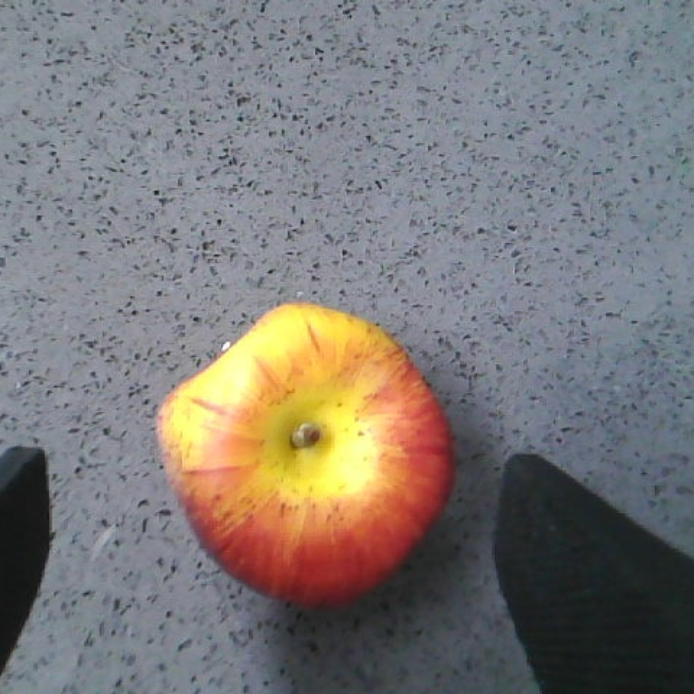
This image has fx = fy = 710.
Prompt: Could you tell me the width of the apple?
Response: Approximately 6.0 cm.

